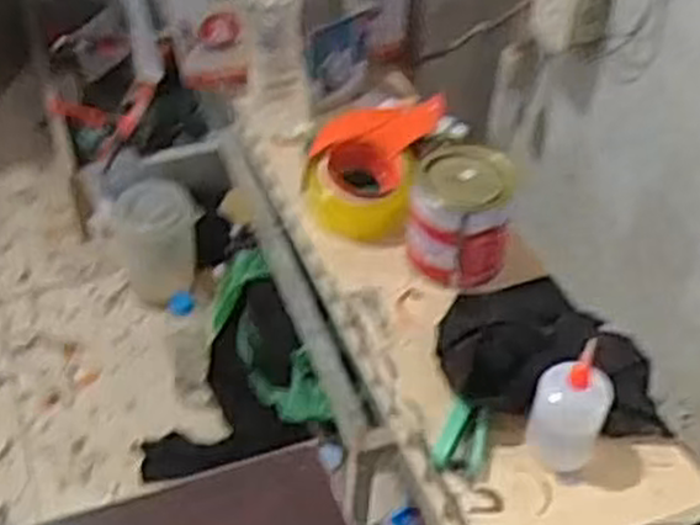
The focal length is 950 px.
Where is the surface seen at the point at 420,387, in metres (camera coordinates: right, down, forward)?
(0.065, 0.116, 0.884)

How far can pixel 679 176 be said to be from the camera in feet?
3.224

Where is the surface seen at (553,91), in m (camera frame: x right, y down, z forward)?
(0.248, -0.208, 1.172)

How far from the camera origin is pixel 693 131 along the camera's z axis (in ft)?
3.155

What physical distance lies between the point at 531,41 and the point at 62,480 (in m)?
0.922

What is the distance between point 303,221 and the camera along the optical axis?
1047mm

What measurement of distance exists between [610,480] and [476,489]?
0.114 metres

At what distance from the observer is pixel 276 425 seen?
4.818 ft

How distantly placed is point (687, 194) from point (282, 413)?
0.656 meters

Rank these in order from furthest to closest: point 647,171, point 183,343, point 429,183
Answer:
point 183,343 → point 647,171 → point 429,183

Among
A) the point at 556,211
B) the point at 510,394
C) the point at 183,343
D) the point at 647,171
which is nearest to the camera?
the point at 510,394

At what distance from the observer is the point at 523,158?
48.34 inches

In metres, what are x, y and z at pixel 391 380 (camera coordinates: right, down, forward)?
(0.038, 0.110, 0.892)

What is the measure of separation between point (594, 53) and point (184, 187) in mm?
787

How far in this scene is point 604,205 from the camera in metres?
1.137

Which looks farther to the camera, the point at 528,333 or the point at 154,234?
the point at 154,234

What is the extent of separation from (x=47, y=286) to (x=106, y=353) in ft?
0.777

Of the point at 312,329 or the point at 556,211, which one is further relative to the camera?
the point at 556,211

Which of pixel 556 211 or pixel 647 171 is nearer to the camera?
pixel 647 171

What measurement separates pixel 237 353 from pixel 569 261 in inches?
21.76

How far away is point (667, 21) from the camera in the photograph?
37.47 inches

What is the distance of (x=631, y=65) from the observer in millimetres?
1021

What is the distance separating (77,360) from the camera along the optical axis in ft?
5.219
